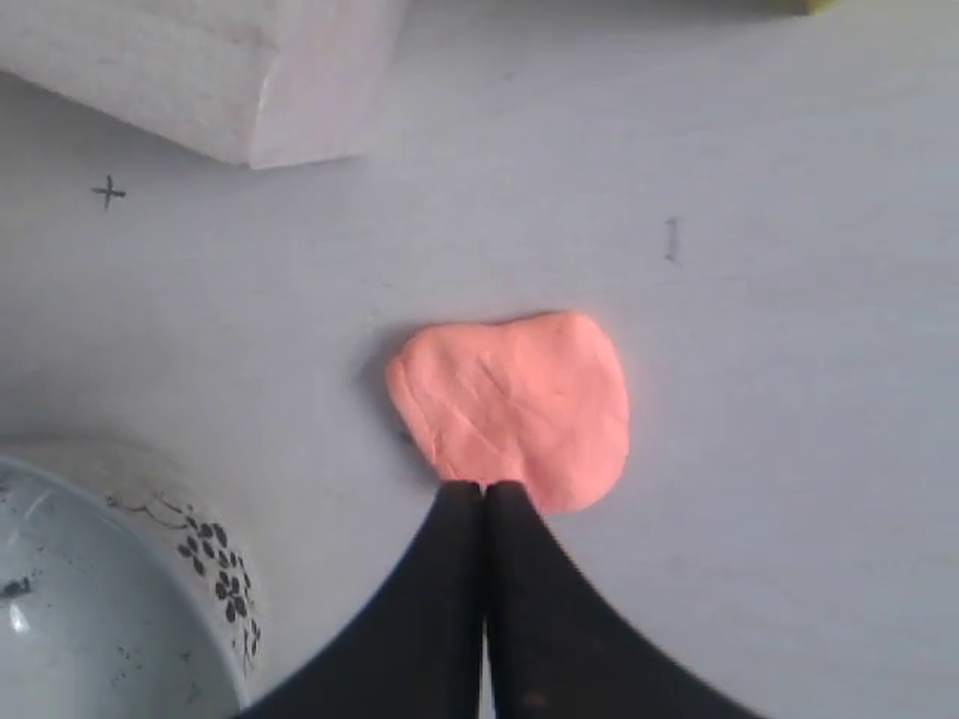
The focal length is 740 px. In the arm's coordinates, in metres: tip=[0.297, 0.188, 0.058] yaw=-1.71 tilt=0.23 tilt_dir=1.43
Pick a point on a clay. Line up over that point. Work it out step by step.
Clay: at (513, 402)
Where the gripper would land: (545, 367)
Gap right in the image ≈ -0.008 m
Gap up in the image ≈ -0.009 m
Image right, in the arm's axes = (cos(yaw), sin(yaw)) = (cos(-1.71), sin(-1.71)) = (-0.139, -0.990)
Image up, in the arm's axes = (-sin(yaw), cos(yaw)) = (0.990, -0.139)
Move = gap right × image right + gap up × image up = -0.008 × (-0.139, -0.990) + (-0.009) × (0.990, -0.139) = (-0.008, 0.009) m
New position = tip + move = (0.297, 0.188) + (-0.008, 0.009) = (0.289, 0.197) m
Distance to move = √((-0.008)² + 0.009²) = 0.012 m
Lined up before the move (within 0.02 m)? 0.012 < 0.02, so yes
